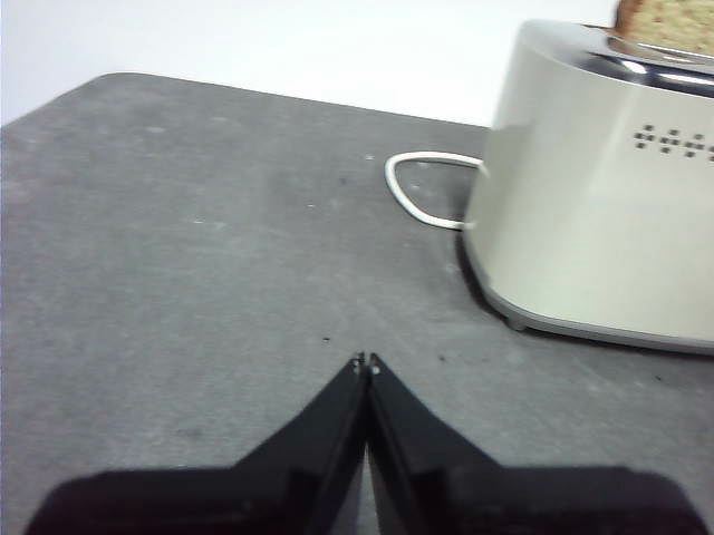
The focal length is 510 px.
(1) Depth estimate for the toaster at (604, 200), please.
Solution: 285 millimetres
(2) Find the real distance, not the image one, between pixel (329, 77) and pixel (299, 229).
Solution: 402 millimetres
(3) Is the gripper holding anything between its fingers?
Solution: No
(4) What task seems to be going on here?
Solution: Making toast
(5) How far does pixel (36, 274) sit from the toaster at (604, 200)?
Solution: 351 millimetres
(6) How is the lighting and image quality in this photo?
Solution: The scene is brightly lit, with a washed-out white background and a slightly soft, grainy image.
